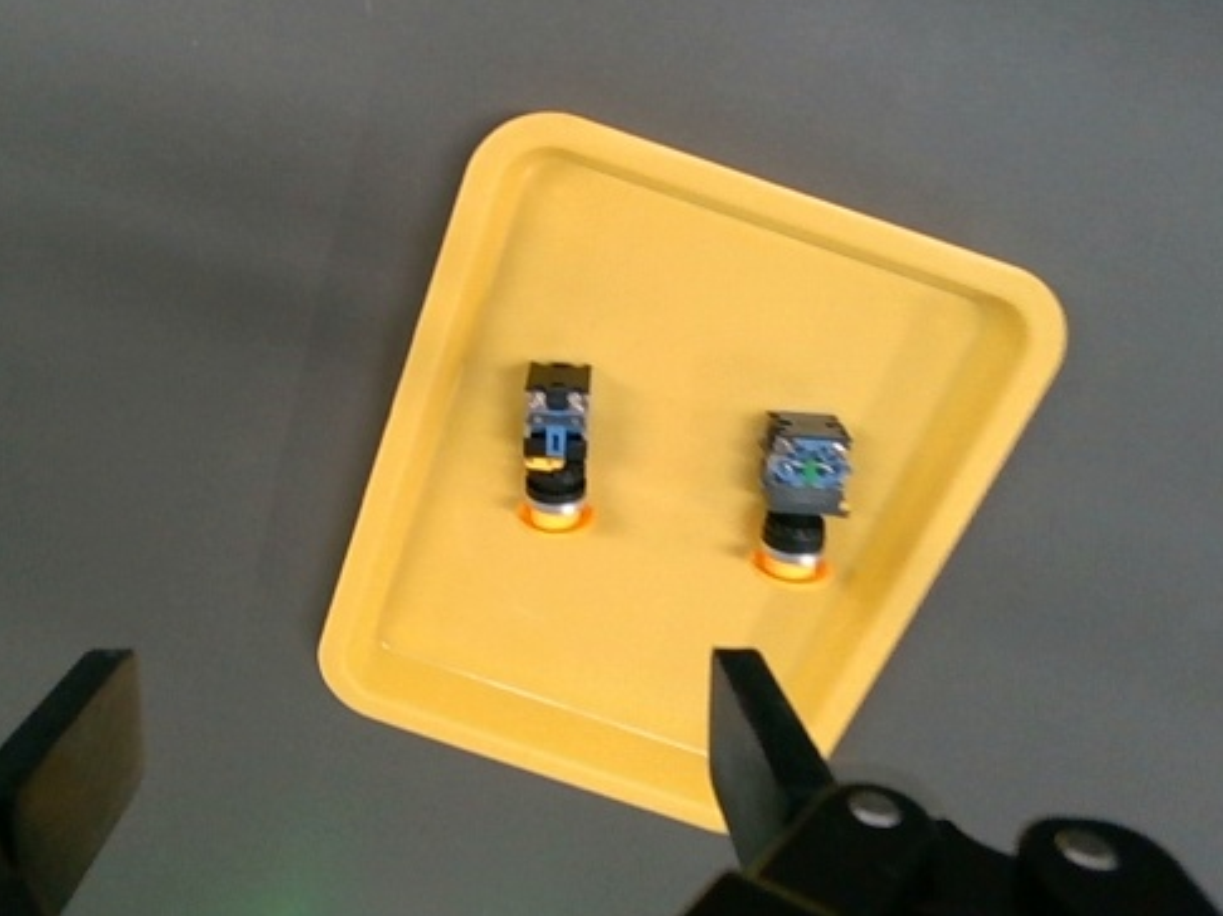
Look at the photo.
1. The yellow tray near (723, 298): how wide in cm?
26.7 cm
